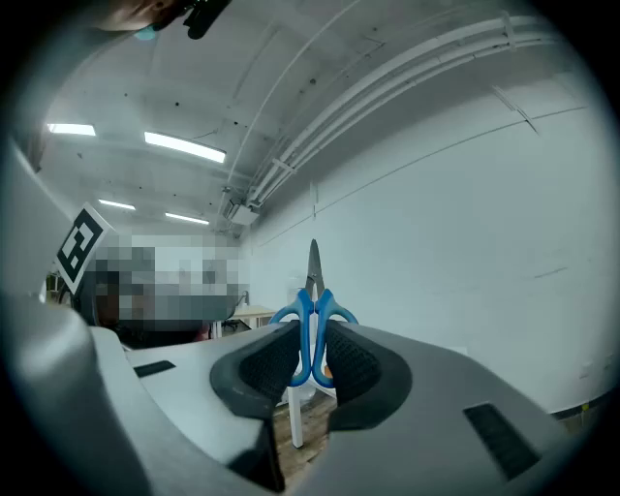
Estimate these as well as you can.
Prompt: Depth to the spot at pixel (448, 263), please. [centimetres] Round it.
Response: 81 centimetres

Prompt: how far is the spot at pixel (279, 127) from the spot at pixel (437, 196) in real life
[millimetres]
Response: 2494 millimetres

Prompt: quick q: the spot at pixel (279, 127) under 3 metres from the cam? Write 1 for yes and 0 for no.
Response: 1

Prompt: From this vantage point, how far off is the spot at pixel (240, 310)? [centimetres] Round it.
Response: 219 centimetres

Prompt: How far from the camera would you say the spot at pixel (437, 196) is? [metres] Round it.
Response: 0.91 metres

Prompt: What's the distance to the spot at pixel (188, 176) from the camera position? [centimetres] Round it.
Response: 249 centimetres

